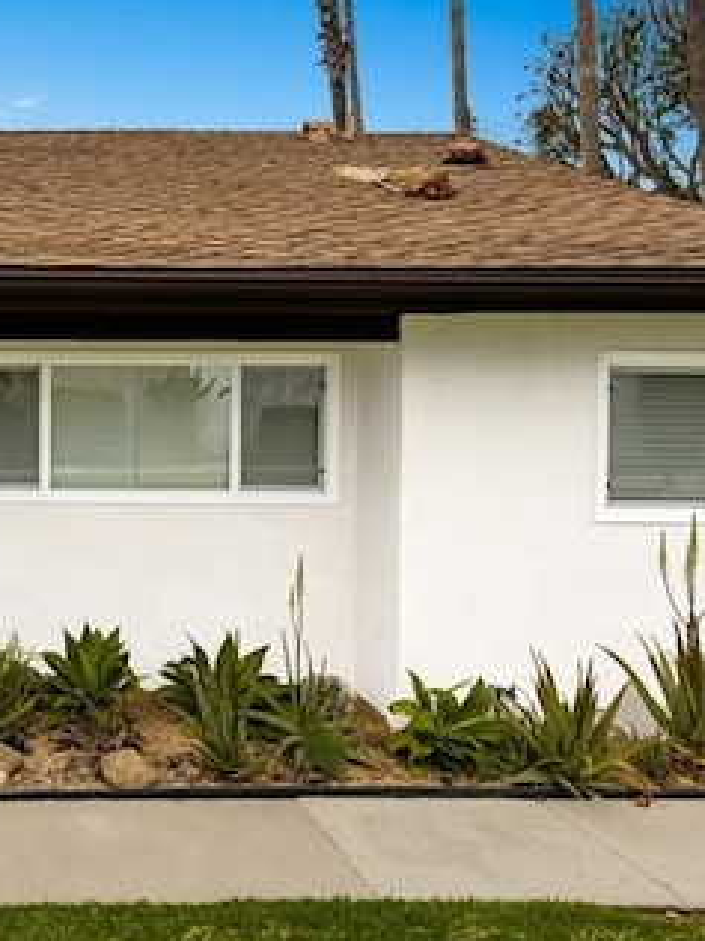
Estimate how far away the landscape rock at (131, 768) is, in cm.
605.5
